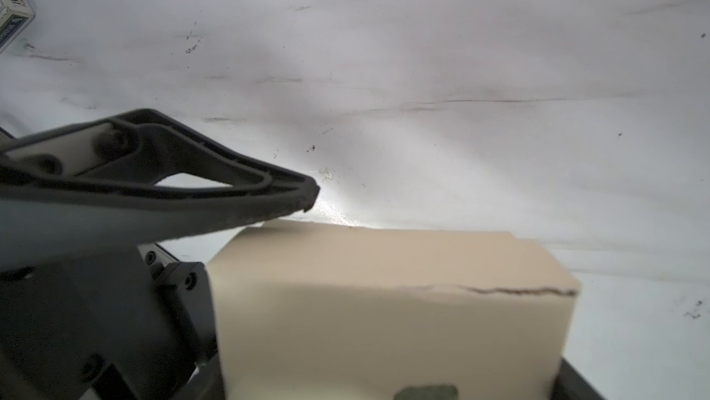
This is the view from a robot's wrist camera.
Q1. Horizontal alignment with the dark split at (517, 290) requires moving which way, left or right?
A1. Right.

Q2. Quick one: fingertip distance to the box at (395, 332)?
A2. 34 mm.

